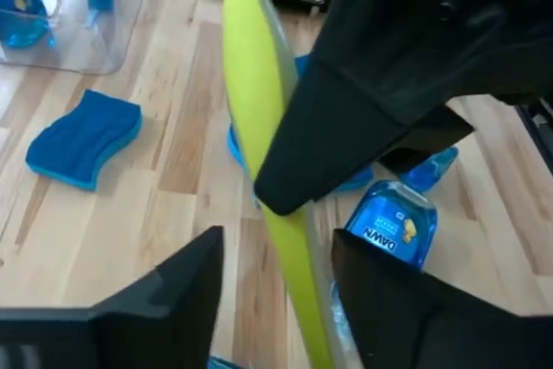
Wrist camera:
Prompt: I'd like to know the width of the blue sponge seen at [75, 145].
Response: ~6.5 cm

